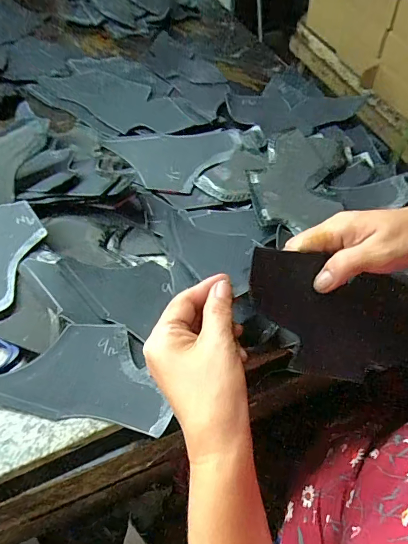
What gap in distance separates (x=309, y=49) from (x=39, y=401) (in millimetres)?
1402

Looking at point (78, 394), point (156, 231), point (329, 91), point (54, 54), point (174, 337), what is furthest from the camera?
point (329, 91)

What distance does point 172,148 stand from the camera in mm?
461

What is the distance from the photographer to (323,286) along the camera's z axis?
279mm

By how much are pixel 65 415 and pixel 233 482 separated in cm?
16.0

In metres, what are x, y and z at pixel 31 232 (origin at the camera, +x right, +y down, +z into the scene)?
(-0.164, -0.035, 0.380)

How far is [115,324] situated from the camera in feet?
1.094

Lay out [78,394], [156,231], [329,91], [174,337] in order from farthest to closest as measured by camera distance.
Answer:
[329,91]
[156,231]
[78,394]
[174,337]

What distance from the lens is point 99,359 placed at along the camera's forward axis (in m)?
0.324

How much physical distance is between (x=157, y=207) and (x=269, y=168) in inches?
5.18

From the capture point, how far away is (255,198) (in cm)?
41.6

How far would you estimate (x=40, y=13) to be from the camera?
828mm

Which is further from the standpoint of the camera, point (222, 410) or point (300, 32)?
point (300, 32)

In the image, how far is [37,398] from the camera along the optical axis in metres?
0.311

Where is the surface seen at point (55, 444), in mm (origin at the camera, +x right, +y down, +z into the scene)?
(-117, 138, 293)

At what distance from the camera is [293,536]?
13.12 inches

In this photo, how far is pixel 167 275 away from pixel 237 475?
210mm

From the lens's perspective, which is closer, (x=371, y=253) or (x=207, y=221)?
(x=371, y=253)

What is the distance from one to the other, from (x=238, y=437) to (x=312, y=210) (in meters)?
0.263

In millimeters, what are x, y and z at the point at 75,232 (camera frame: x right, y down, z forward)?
(-133, -39, 412)

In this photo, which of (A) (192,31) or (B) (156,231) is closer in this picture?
(B) (156,231)

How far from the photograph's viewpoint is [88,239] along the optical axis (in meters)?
0.404

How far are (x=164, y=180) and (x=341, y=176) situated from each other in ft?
0.659
